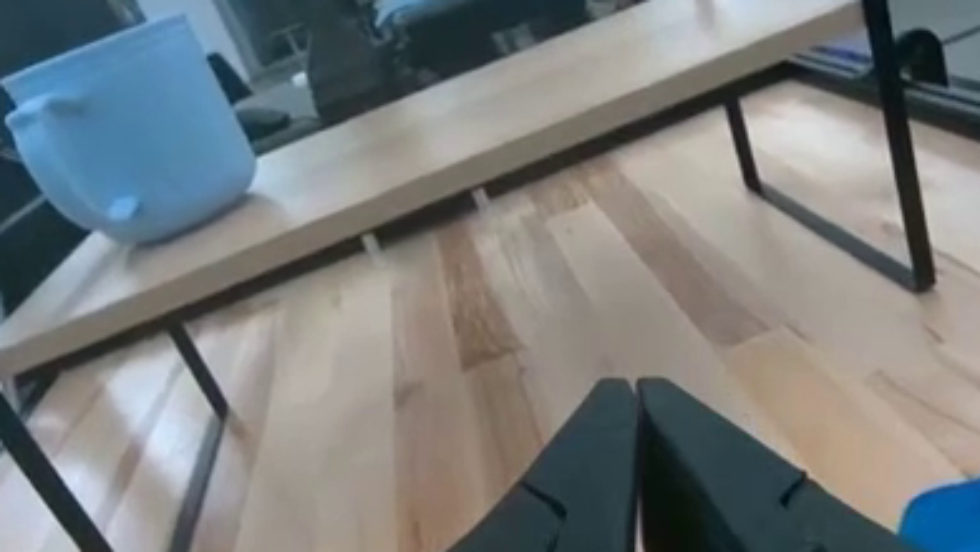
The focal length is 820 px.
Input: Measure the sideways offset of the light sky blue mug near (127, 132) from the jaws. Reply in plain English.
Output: Maybe 7.6 in to the left.
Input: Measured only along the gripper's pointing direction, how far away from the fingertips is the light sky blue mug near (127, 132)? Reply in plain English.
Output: Roughly 9.9 in ahead of the tips.
